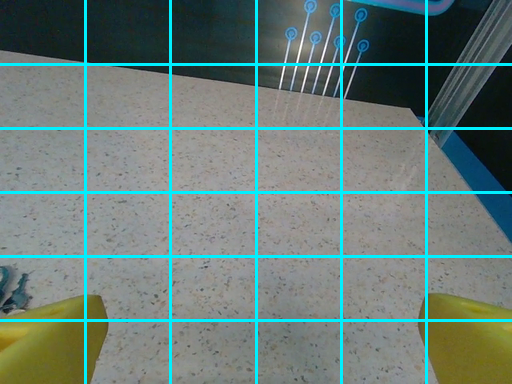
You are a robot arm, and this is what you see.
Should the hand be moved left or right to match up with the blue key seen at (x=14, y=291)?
left

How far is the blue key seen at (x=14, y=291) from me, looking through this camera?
0.212 metres

